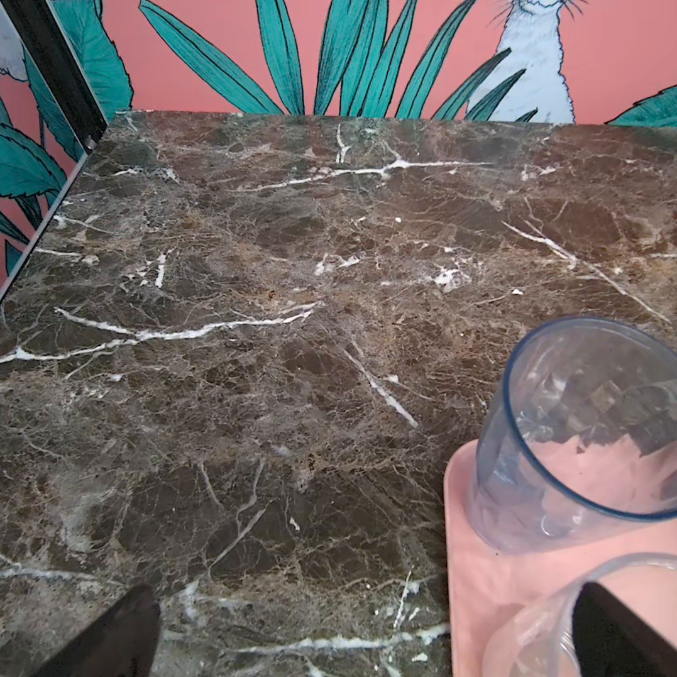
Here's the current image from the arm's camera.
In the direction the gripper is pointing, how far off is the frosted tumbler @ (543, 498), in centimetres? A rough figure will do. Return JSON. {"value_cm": 6}
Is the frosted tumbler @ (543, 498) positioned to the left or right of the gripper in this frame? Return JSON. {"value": "right"}
